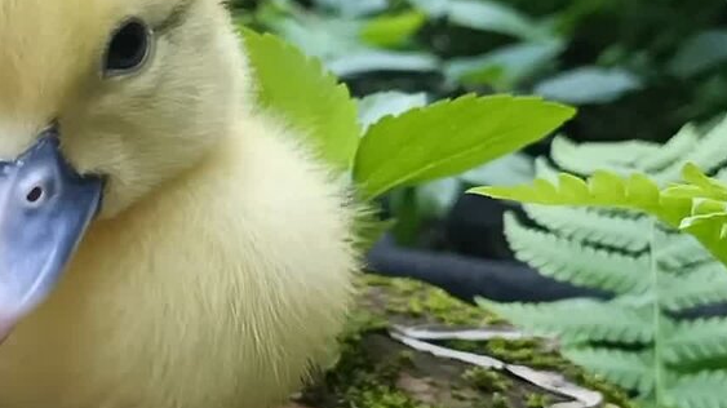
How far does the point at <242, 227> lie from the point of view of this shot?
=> Estimated at 291 mm.
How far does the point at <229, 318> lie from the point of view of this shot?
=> Estimated at 282 mm.
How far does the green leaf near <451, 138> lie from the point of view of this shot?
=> Estimated at 348 mm.
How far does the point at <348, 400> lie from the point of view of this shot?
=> Estimated at 366 mm.
